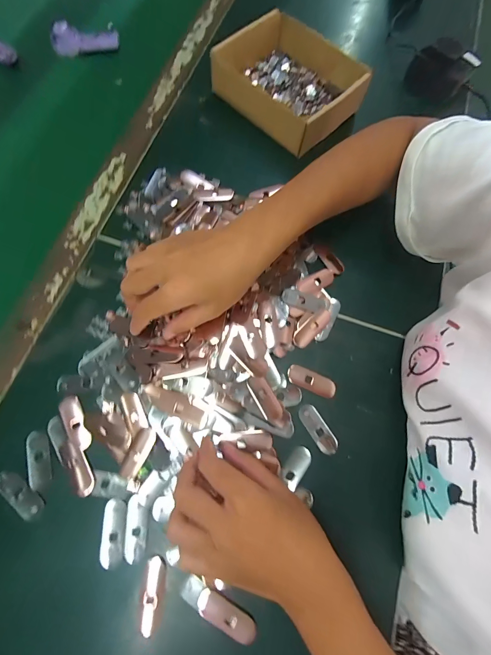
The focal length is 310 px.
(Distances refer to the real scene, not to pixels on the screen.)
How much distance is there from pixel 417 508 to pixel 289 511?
4.03 inches

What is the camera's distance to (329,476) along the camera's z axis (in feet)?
0.969

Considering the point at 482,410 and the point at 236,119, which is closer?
the point at 482,410

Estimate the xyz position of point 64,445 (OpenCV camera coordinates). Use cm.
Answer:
(-16.7, 10.9, 28.9)

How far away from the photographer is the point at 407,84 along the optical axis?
1.583ft

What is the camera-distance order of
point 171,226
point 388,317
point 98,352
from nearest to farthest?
1. point 98,352
2. point 171,226
3. point 388,317

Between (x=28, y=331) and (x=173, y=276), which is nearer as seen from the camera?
(x=173, y=276)

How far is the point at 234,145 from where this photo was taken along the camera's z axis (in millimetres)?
434

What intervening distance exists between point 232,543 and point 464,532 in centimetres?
15.6

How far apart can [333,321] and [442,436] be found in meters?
0.147

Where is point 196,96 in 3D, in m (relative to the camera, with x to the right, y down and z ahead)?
(-0.068, -0.320, 0.434)

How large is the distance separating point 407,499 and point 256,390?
15.6cm

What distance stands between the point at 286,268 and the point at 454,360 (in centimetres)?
18.4

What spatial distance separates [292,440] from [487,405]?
0.160 m

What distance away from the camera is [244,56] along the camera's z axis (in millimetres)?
438

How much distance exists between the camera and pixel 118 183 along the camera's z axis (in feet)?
1.276

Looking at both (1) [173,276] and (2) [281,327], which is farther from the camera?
(2) [281,327]

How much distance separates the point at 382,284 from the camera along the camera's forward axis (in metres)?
0.409

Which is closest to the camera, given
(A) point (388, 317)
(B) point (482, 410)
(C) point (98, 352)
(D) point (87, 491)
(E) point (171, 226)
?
(B) point (482, 410)

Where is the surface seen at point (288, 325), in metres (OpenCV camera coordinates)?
(0.046, -0.002, 0.335)

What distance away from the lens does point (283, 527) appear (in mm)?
226

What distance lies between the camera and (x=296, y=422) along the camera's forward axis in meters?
0.307

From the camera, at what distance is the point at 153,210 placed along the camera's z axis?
372mm
